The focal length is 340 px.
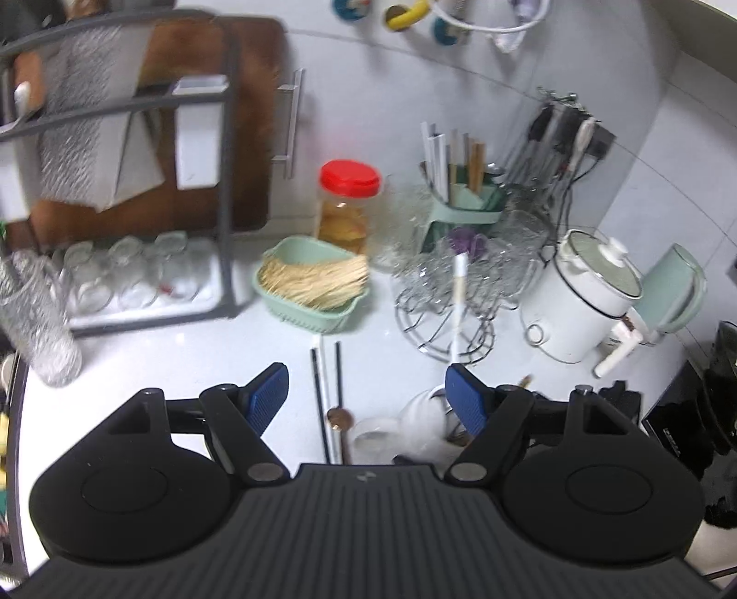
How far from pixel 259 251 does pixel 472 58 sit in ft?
1.600

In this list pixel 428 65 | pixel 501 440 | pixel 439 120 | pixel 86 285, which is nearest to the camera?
pixel 501 440

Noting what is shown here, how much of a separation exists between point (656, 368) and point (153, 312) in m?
1.013

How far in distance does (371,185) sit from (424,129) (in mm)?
125

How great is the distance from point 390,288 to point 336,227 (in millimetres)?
140

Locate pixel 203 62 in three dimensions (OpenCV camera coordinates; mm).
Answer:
(-196, -274, 313)

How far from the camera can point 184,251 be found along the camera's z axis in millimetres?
406

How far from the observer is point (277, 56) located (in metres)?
0.354

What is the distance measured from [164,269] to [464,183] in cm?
50.6

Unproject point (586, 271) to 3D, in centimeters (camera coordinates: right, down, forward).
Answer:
(32.6, -3.0, 44.4)

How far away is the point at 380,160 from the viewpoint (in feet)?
1.830

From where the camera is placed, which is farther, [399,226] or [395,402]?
[399,226]

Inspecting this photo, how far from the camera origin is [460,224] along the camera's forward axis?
567mm

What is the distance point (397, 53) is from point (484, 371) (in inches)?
19.45

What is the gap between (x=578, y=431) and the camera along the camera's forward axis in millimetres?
67

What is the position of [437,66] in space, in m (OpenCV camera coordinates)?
(0.111, -0.358, 0.459)

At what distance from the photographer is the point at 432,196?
21.02 inches

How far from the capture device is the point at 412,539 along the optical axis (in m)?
0.043

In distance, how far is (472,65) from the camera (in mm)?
474

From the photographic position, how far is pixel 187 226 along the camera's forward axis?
1.367 feet

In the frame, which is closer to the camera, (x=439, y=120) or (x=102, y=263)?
(x=102, y=263)

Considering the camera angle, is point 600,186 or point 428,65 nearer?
point 428,65

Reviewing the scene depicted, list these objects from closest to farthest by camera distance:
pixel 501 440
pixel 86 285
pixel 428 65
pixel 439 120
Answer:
pixel 501 440 < pixel 86 285 < pixel 428 65 < pixel 439 120
